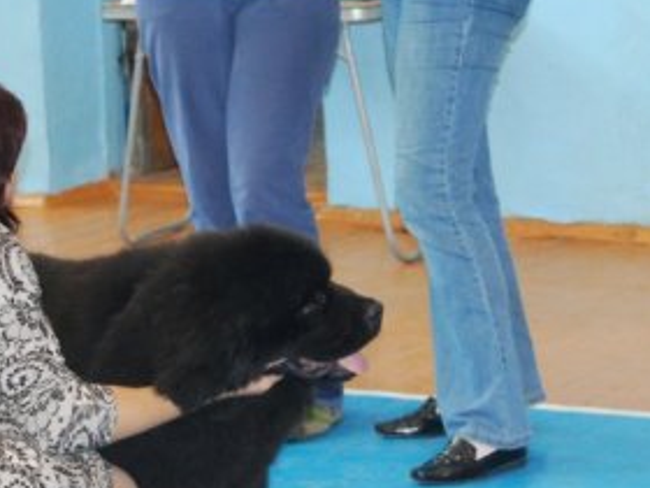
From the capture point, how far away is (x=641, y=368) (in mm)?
4756

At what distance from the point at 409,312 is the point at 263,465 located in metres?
2.37

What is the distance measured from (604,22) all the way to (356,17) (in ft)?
2.63

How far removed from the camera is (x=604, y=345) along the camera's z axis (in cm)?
501

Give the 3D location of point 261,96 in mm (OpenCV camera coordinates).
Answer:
(-131, -302, 4049)

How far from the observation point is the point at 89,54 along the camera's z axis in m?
7.43

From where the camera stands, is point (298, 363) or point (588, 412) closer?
point (298, 363)

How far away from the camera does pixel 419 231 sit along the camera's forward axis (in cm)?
385

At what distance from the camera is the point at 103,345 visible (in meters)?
2.93

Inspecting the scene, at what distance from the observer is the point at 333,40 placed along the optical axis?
165 inches

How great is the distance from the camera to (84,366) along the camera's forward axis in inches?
117

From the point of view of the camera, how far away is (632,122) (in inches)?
248

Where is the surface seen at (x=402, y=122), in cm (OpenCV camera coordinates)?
(15, -23, 381)

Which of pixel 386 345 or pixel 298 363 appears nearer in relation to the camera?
pixel 298 363

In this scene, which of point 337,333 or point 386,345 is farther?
point 386,345

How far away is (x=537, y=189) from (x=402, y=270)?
0.75 metres

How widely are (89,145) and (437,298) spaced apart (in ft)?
12.4

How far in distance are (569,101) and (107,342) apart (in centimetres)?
367

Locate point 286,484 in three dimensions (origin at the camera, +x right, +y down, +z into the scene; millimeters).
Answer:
(-76, 476, 3905)

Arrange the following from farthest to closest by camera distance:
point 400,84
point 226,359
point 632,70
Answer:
1. point 632,70
2. point 400,84
3. point 226,359

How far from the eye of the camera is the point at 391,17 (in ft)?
12.8

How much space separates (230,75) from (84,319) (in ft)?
3.99

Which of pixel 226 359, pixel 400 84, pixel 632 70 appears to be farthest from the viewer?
pixel 632 70
